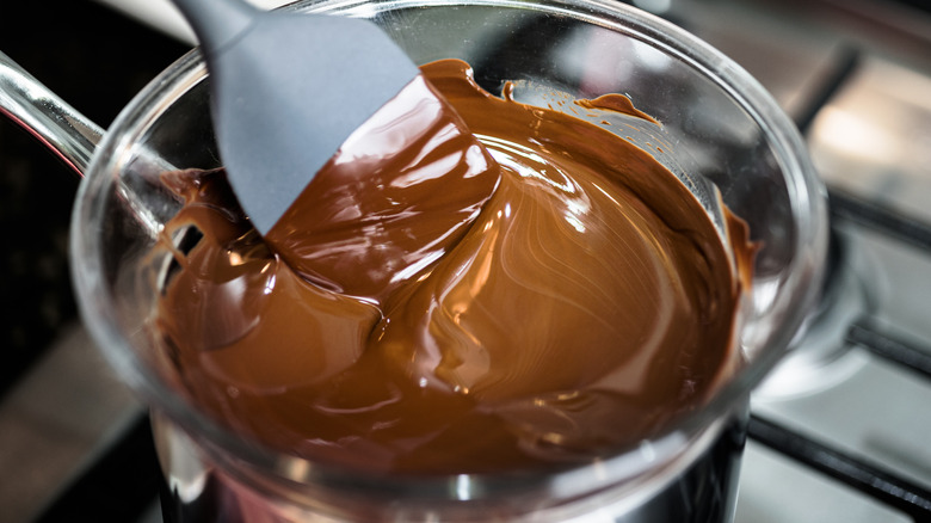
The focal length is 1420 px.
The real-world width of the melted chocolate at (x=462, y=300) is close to 14.0 cm.
